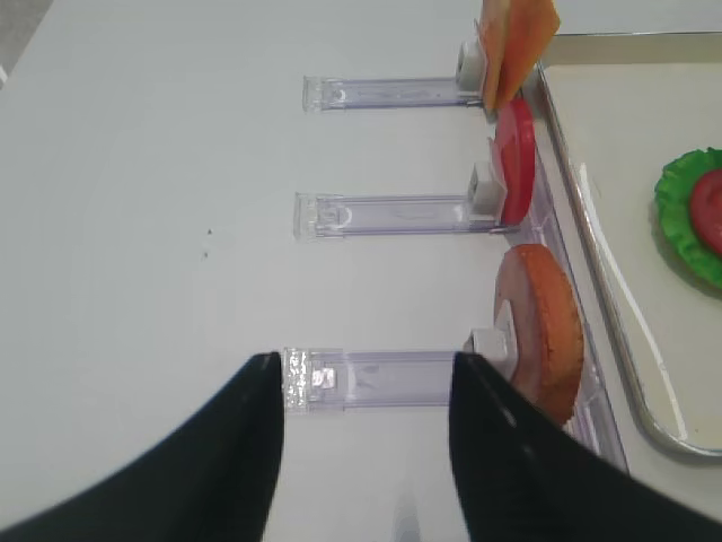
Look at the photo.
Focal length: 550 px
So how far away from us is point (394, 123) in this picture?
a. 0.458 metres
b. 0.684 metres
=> a.
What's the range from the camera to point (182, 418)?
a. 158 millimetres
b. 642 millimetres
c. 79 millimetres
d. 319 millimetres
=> d.
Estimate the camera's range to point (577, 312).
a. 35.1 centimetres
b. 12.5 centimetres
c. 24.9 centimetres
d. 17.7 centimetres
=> c.
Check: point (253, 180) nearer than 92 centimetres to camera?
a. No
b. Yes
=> b.
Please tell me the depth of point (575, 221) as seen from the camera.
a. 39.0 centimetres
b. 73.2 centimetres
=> a.
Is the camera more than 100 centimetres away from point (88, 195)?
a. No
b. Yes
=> a.
